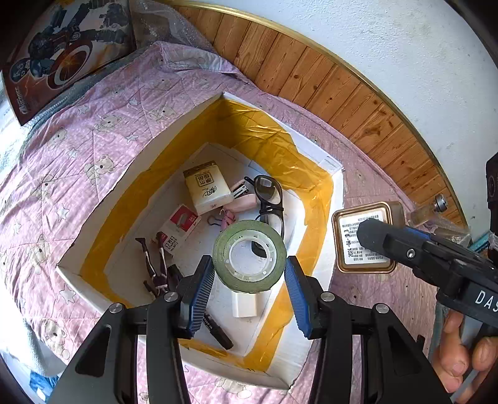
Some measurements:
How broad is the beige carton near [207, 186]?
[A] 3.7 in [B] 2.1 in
B
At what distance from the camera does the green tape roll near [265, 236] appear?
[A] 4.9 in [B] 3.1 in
A
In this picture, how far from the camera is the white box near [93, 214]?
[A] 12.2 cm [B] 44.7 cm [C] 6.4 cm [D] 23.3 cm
A
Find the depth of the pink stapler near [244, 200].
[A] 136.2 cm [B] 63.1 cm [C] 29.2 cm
C
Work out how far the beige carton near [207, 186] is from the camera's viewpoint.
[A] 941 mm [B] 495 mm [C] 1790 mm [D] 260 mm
D
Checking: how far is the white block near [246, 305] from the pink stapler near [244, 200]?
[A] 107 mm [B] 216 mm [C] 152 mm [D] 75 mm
C
